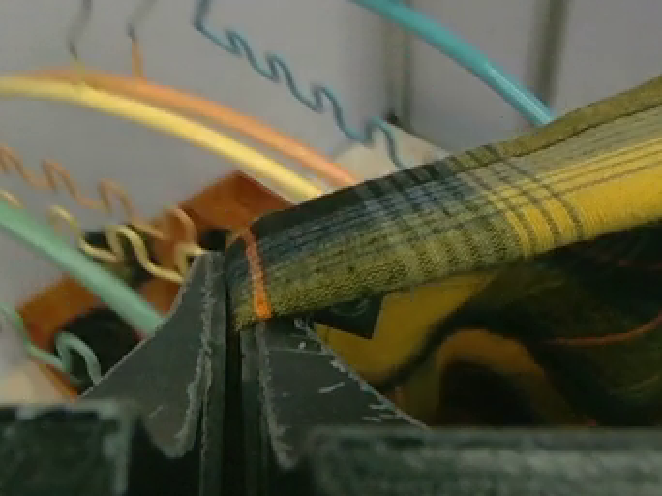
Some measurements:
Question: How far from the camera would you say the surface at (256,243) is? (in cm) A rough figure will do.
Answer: 13

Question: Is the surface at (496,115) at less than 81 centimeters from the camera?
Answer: no

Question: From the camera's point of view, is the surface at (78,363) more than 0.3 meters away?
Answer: yes

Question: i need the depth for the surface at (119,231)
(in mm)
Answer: 836

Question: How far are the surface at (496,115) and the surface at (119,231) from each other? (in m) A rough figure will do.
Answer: 0.53

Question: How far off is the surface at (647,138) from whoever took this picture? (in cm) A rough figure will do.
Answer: 13

